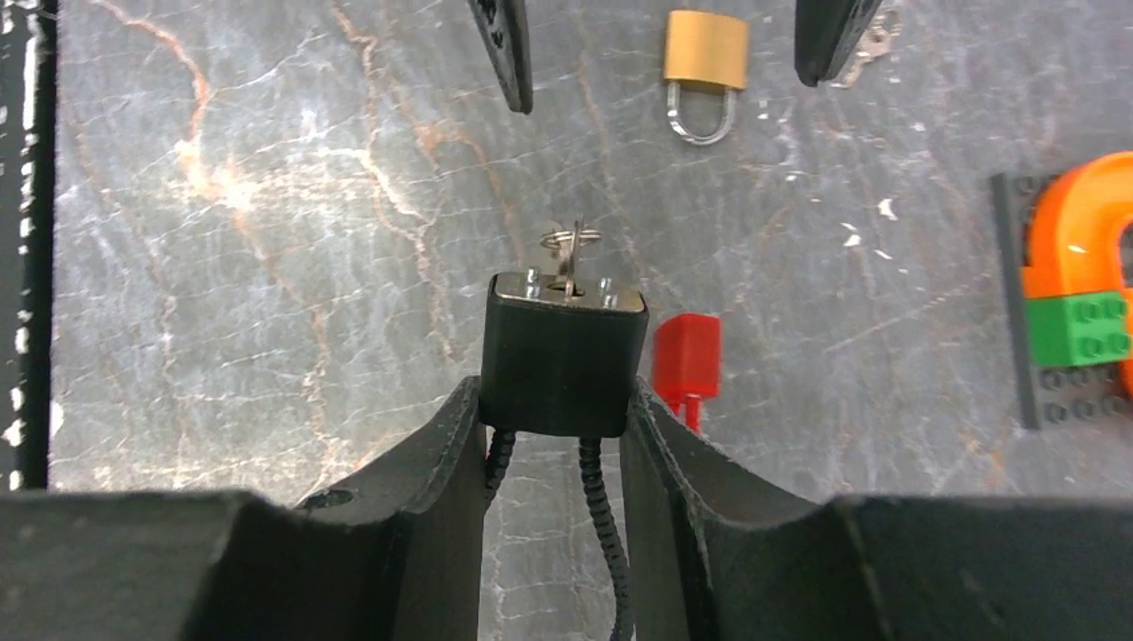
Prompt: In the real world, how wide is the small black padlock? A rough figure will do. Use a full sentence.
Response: The estimated width of the small black padlock is 3 cm.

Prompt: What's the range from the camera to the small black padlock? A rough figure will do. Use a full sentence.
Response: From the lens, the small black padlock is about 12 cm away.

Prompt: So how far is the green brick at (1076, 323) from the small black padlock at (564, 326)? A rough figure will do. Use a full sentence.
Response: Between the green brick at (1076, 323) and the small black padlock at (564, 326), the distance is 27 cm.

